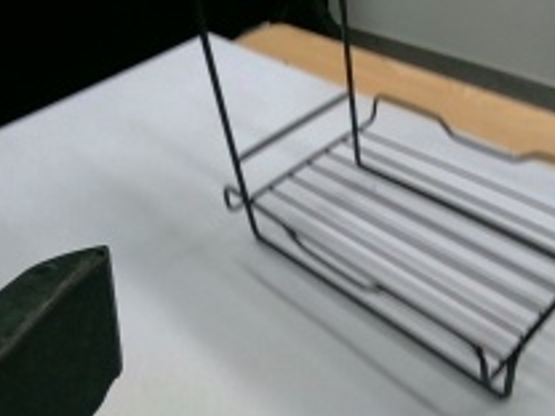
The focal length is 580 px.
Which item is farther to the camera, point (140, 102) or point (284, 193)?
point (140, 102)

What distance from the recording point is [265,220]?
0.419 metres

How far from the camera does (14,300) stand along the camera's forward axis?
0.075 meters

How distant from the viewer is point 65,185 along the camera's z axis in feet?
1.632

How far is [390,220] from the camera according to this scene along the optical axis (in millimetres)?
395

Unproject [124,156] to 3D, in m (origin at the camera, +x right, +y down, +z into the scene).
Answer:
(-0.132, -0.045, 0.518)

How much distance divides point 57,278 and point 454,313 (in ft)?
0.926

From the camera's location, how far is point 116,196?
0.474 metres

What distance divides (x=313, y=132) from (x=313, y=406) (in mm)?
263

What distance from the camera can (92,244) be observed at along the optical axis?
1.415 feet

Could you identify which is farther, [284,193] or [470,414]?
[284,193]

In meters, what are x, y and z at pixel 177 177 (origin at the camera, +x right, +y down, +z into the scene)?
(-0.080, -0.025, 0.480)

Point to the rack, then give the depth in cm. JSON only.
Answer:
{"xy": [428, 241], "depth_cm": 37.2}

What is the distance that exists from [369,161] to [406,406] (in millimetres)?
215

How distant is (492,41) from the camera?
1.567 m

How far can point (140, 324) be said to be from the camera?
363mm

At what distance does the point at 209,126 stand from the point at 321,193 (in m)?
0.153
